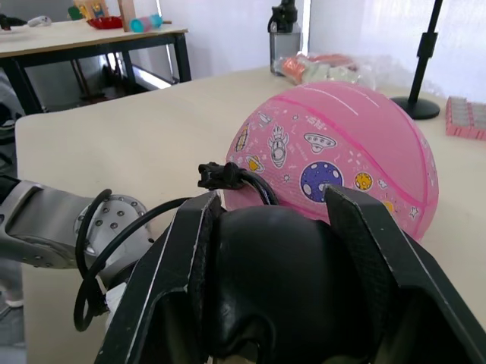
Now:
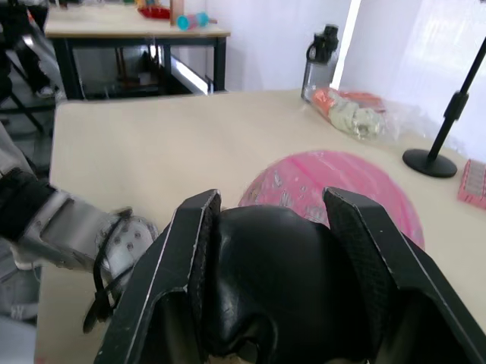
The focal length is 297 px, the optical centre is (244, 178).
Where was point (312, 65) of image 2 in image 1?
[275, 37]
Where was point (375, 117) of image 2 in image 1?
[349, 73]
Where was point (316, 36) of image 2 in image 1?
[274, 8]
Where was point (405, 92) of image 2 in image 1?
[373, 48]
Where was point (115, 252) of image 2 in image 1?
[98, 233]
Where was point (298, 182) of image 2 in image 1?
[286, 112]
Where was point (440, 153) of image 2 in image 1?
[420, 96]
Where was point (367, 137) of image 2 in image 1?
hidden
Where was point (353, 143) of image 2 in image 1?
hidden
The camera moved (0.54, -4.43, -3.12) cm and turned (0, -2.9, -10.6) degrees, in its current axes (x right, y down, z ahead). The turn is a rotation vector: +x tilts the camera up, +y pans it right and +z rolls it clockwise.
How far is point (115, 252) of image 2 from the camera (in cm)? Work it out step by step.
Match in image 1: (98, 233)
Lens distortion: small
Corrected for the turn = (98, 233) rotated by (0, 2.9, 10.6) degrees = (109, 206)
Disparity in y = 206 − 252 = -46 px
Pixels from centre = 206 − 178 = 28 px
Depth = (focal length × move down − pixels from centre × move ahead) / disparity = (297 × (-4.43) − 28 × (-3.12)) / (-46) = (-1315.71 − (-87.36)) / (-46) = -1228.35 / (-46) = 26.7 cm
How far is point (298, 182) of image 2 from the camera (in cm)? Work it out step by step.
Match in image 1: (286, 112)
Lens distortion: small
Corrected for the turn = (286, 112) rotated by (0, 2.9, 10.6) degrees = (313, 122)
Disparity in y = 122 − 182 = -60 px
Pixels from centre = 122 − 178 = -56 px
Depth = (focal length × move down − pixels from centre × move ahead) / disparity = (297 × (-4.43) − (-56) × (-3.12)) / (-60) = (-1315.71 − 174.72) / (-60) = -1490.43 / (-60) = 24.8 cm
